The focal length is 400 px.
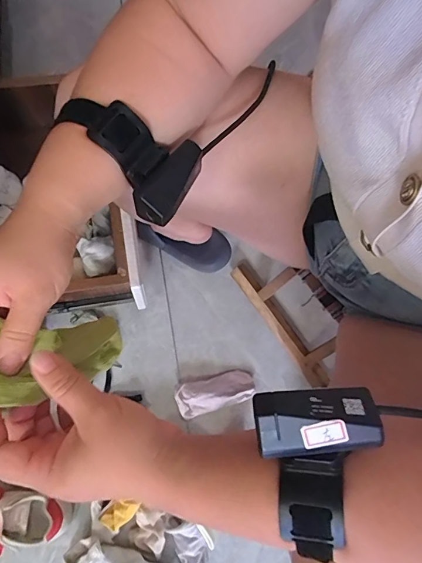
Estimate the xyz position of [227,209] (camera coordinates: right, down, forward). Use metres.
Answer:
(0.018, -0.078, 0.426)

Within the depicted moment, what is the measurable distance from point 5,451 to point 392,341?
0.328 metres

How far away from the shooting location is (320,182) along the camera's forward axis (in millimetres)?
403

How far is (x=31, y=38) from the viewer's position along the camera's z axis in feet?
3.343

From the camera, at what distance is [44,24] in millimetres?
1033

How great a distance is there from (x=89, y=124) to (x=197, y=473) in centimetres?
24.7

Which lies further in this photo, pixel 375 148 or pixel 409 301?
pixel 409 301

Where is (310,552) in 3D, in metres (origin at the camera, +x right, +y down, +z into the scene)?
(0.058, 0.158, 0.231)

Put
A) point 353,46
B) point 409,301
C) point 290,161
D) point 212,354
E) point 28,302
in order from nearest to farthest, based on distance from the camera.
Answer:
point 353,46 → point 28,302 → point 409,301 → point 290,161 → point 212,354

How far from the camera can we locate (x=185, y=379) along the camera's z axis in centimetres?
78.7

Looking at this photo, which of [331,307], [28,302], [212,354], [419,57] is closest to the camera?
[419,57]

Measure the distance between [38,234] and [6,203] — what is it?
0.482 m

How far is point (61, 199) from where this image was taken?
0.277 metres

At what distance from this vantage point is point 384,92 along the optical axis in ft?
0.712

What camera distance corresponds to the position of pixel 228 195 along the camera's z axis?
41.1 centimetres

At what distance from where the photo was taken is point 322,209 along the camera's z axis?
0.382 meters

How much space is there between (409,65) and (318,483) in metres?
0.231

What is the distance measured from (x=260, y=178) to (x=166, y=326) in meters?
0.479

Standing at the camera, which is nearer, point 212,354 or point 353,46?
point 353,46

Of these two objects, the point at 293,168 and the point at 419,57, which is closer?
the point at 419,57

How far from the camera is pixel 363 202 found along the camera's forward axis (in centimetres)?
26.4

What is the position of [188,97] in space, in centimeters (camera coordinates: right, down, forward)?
(-1.8, -14.6, 31.3)

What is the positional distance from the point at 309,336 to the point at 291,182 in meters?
0.471
